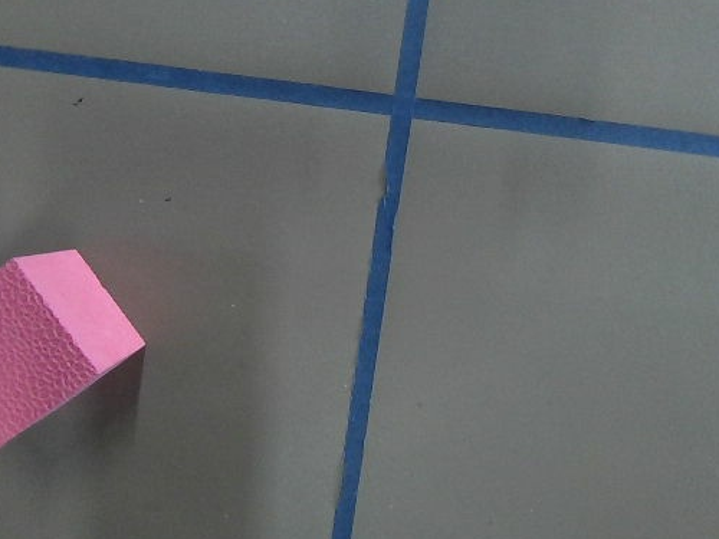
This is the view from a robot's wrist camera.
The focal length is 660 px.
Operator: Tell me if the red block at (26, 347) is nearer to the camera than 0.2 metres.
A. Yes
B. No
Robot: B. No
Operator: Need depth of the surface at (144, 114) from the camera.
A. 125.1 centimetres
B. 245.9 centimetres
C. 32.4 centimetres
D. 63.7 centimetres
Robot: C. 32.4 centimetres
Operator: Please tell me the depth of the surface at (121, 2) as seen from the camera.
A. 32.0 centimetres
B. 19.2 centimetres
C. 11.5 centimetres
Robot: A. 32.0 centimetres
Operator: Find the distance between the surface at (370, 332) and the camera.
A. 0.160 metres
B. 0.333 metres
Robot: B. 0.333 metres
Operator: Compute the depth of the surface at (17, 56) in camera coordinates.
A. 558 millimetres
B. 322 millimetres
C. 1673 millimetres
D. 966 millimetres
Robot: B. 322 millimetres
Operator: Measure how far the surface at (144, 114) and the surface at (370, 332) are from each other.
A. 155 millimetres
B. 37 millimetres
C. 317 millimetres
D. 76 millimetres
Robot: A. 155 millimetres
